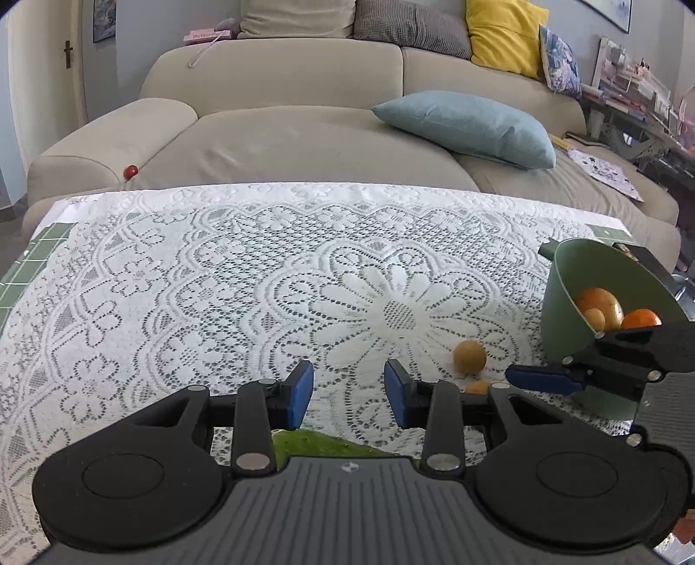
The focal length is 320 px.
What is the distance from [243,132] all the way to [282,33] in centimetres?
64.8

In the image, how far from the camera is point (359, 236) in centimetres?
37.7

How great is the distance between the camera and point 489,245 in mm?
394

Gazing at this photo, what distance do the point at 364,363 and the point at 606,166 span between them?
4.154 ft

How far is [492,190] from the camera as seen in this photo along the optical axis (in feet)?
1.990

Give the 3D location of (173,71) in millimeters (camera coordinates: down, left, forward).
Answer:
(-800, 642, 857)

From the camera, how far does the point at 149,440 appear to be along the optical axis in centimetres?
6.0

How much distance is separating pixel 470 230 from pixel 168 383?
1.294ft

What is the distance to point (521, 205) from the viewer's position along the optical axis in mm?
514

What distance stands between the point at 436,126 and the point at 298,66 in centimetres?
62.4

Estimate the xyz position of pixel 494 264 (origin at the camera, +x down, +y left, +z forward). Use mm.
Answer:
(-32, -175, 363)

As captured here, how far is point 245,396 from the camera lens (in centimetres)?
9.3

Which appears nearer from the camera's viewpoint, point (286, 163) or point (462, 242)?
point (462, 242)

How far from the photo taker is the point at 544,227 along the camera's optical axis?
0.461m

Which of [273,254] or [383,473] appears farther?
[273,254]

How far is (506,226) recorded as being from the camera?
44.2 cm

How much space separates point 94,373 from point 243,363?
137mm

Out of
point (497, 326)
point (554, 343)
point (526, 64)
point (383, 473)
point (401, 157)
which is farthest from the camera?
point (526, 64)

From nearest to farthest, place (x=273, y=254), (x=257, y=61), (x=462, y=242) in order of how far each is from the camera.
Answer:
(x=273, y=254) < (x=462, y=242) < (x=257, y=61)

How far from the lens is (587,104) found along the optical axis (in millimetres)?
1118

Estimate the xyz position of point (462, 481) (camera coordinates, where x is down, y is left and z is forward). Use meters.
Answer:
(0.039, -0.023, 0.055)

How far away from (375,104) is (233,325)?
3.464ft

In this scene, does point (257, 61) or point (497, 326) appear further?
point (257, 61)
